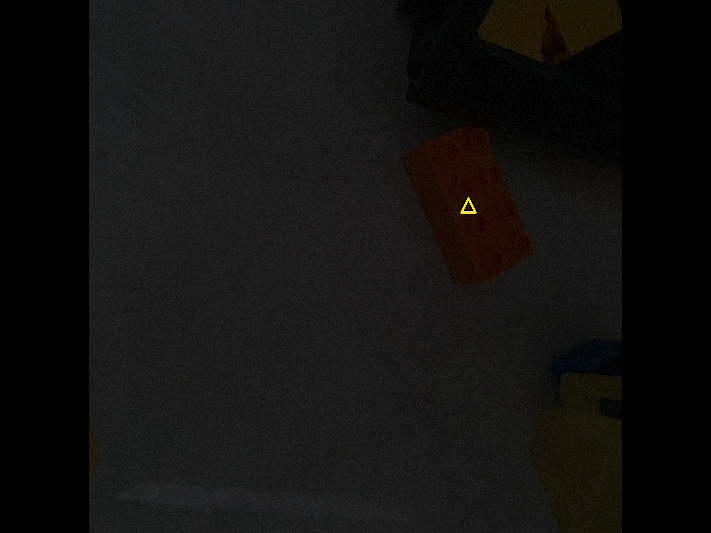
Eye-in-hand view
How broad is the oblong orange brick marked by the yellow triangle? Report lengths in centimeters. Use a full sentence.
The estimated width of the oblong orange brick marked by the yellow triangle is 3.6 centimeters.
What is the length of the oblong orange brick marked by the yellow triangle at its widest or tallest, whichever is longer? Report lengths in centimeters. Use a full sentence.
In real life, the oblong orange brick marked by the yellow triangle is about 6.2 centimeters long.
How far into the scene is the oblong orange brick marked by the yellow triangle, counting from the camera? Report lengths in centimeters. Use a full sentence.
The z-distance from the camera to the oblong orange brick marked by the yellow triangle is 18.1 centimeters.
